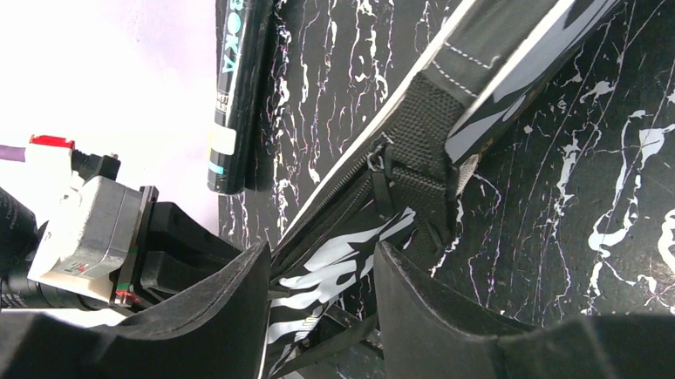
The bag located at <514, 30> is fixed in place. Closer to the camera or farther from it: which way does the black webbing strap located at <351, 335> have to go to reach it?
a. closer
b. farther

a. closer

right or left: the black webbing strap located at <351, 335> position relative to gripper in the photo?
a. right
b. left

a. right

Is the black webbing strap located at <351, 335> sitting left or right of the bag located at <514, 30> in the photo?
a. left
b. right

a. left

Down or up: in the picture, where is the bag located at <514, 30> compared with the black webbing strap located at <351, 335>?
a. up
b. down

a. up

